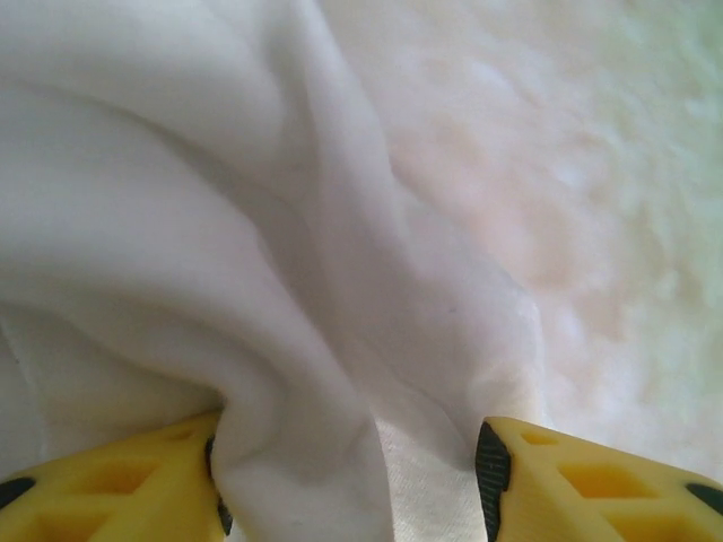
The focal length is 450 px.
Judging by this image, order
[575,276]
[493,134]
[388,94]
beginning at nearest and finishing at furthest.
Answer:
[388,94]
[493,134]
[575,276]

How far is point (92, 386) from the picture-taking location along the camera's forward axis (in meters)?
0.080

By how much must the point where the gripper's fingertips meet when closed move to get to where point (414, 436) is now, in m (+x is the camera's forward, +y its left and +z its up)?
(0.023, -0.015, -0.008)

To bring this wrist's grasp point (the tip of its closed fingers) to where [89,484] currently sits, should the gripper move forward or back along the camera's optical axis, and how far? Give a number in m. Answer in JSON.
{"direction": "back", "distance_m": 0.026}

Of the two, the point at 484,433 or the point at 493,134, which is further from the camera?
the point at 493,134

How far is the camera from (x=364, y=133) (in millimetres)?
107

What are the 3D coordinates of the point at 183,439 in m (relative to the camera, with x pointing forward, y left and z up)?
(0.078, 0.030, -0.029)

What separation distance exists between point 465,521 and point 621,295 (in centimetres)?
11.5

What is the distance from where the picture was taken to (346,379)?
0.101m

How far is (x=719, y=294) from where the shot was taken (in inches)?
9.17

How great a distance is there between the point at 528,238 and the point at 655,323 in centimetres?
9.7

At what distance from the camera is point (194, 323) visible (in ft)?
0.280

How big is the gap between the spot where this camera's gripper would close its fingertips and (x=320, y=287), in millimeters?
35

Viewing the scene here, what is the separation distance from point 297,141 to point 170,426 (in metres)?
0.065

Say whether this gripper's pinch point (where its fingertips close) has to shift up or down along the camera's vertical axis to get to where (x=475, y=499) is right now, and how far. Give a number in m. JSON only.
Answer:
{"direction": "down", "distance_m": 0.028}

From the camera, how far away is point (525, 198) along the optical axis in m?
0.147

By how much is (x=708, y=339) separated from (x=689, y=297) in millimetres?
31

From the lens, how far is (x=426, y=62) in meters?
0.123

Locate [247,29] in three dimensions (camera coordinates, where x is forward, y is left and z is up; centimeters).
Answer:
(9.7, 2.3, 5.4)

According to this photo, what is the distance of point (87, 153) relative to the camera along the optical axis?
0.081m

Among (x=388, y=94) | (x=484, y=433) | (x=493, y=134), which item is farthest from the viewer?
(x=493, y=134)

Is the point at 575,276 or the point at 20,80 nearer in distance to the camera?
the point at 20,80

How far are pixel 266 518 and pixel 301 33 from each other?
0.104 m

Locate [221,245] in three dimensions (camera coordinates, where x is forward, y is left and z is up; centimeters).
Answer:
(9.0, 2.7, 0.6)

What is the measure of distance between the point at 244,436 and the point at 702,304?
24.0 centimetres

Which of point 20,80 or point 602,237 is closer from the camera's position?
point 20,80

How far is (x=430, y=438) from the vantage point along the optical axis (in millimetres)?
118
